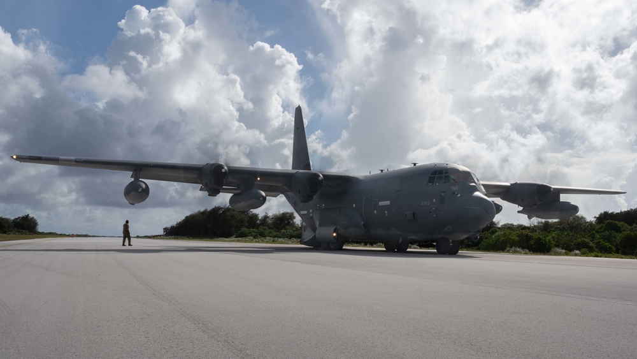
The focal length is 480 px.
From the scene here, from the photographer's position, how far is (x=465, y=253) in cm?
2477

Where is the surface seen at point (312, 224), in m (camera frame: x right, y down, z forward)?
(-0.38, 2.81, 30.39)

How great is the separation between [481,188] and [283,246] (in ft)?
59.1

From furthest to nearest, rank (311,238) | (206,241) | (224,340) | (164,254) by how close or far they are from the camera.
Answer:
(206,241)
(311,238)
(164,254)
(224,340)

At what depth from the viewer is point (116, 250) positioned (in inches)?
856

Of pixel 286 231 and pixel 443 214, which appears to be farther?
pixel 286 231

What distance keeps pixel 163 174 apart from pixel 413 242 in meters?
13.6

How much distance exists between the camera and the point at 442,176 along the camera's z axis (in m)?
21.8

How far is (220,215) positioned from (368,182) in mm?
56265

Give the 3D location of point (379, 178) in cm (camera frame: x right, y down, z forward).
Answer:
(326, -3, 2559)

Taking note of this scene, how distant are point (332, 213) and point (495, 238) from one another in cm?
1282

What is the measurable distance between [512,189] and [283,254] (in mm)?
15655

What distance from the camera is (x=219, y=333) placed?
4234 millimetres

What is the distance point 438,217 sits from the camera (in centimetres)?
2161

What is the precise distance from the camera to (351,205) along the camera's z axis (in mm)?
26859

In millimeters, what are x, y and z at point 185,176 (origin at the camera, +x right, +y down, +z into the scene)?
(-7453, -143, 27062)

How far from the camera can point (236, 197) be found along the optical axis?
81.9 ft

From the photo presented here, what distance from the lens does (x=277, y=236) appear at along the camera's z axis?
6431 centimetres

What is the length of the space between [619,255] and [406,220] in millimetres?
10715

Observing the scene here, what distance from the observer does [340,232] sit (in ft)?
90.7

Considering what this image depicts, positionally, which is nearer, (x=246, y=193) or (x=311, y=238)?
(x=246, y=193)

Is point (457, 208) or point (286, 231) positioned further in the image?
point (286, 231)

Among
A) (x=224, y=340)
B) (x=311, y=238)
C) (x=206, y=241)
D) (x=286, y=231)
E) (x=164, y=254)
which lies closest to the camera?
(x=224, y=340)
